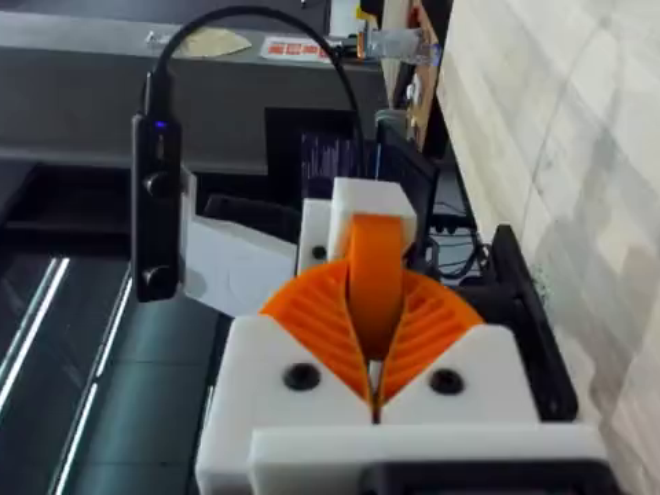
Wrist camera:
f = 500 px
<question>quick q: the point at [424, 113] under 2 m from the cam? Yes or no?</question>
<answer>yes</answer>
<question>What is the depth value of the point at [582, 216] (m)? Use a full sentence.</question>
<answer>The z-distance from the camera to the point at [582, 216] is 0.340 m.</answer>
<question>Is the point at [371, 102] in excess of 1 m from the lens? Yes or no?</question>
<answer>yes</answer>
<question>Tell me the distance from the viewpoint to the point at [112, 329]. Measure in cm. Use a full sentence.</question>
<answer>The point at [112, 329] has a depth from the camera of 364.0 cm.</answer>
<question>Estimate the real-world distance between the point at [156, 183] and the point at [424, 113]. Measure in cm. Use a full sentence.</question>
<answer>As the crow flies, the point at [156, 183] to the point at [424, 113] is 126.9 cm.</answer>
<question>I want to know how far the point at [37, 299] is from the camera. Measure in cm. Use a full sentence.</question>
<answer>Looking through the camera, the point at [37, 299] is about 323.3 cm away.</answer>
